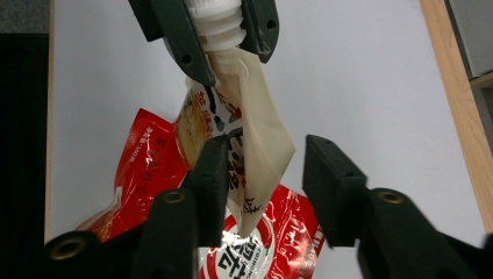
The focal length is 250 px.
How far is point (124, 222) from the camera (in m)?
0.210
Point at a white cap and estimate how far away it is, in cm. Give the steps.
Location: (216, 14)
Opposite edges: (196, 26), (242, 19)
Apparent size = sqrt((242 - 196)**2 + (26 - 19)**2) = 47 px
Real size ~ 1.5 cm
Distance from the camera = focal length * real size / apparent size = 250 * 1.5 / 47 = 8.0 cm
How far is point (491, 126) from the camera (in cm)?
124.3
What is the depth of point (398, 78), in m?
0.352
